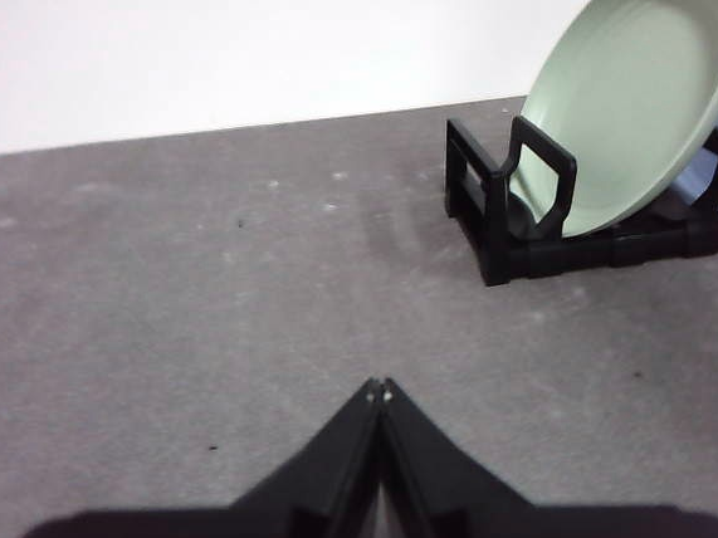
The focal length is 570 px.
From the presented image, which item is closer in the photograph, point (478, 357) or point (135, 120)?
point (478, 357)

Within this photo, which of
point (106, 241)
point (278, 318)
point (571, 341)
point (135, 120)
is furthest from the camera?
point (135, 120)

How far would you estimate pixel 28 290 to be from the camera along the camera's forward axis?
16.17 inches

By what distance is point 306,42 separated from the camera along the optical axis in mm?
675

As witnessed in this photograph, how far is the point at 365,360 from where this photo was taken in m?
0.319

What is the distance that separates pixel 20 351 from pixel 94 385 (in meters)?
0.069

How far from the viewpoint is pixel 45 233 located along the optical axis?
0.489m

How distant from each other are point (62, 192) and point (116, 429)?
356 millimetres

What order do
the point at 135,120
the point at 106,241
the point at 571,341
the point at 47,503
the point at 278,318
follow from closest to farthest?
1. the point at 47,503
2. the point at 571,341
3. the point at 278,318
4. the point at 106,241
5. the point at 135,120

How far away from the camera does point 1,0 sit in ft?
2.020

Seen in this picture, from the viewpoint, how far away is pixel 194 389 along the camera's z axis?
0.310m

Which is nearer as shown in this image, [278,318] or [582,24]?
[278,318]

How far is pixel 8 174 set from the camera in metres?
0.624

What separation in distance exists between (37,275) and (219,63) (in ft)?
1.160

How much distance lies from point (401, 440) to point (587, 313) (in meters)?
0.275

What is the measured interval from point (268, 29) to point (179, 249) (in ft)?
1.109

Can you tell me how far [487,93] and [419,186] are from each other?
28.8cm

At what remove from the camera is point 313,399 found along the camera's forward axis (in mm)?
296

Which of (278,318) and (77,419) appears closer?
(77,419)

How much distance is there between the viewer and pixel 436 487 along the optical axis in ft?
0.269

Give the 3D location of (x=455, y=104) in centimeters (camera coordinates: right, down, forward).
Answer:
(12.2, -20.6, 72.0)

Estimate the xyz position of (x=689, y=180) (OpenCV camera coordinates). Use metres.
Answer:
(0.232, -0.062, 0.397)

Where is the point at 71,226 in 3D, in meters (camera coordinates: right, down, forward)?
(-0.243, -0.035, 0.496)
